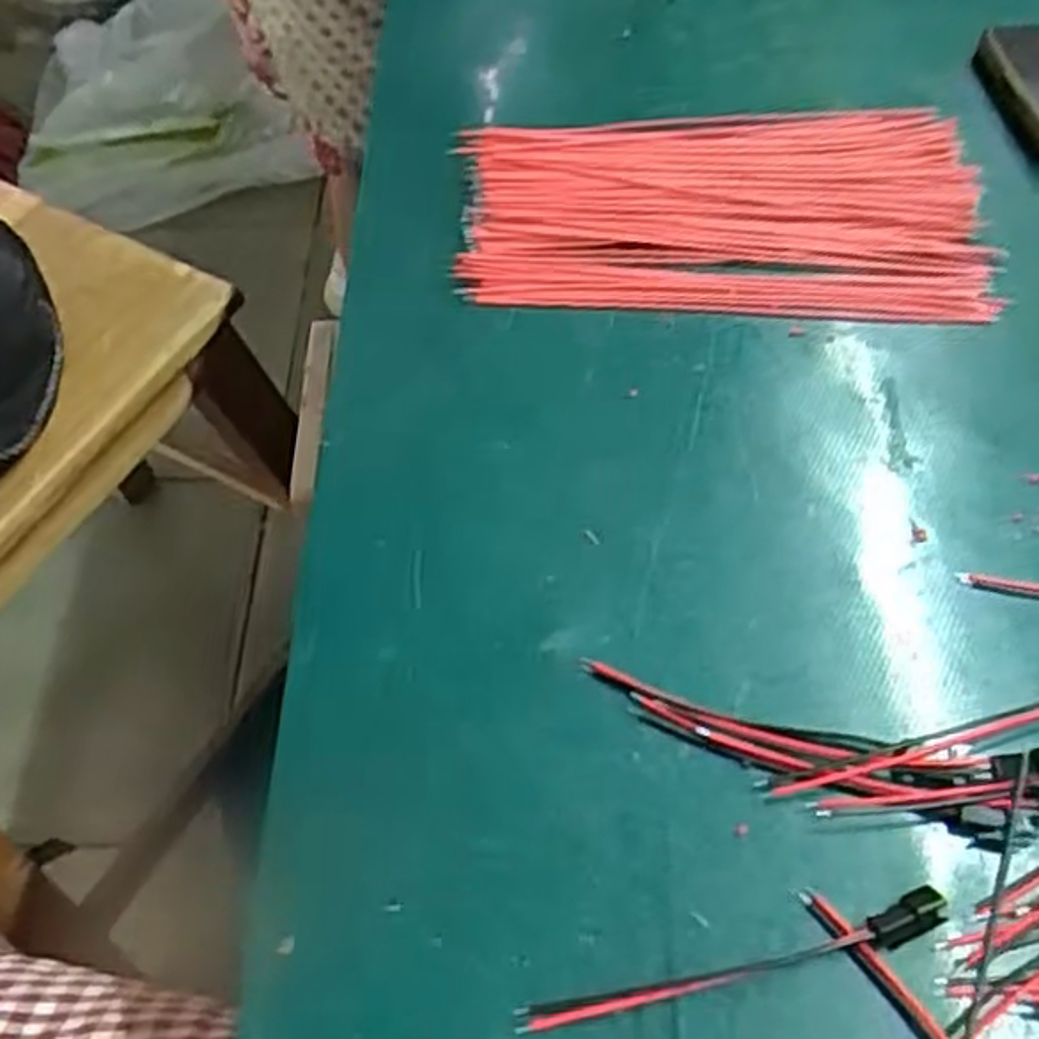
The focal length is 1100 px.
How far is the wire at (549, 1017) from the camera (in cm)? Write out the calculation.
Opposite edges: (520, 1033), (948, 903)
Actual size ≈ 10.4 cm
Size in the image = √((948 - 520)² + (1033 - 903)²) = 447 px
Depth = focal length × actual size / size in the image = 1100 × 10.4 / 447 = 25.6 cm
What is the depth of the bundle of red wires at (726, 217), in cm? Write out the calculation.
Opposite edges: (456, 255), (995, 255)
Actual size ≈ 19.1 cm
Size in the image = 995 - 456 = 539 px
Depth = focal length × actual size / size in the image = 1100 × 19.1 / 539 = 39.0 cm
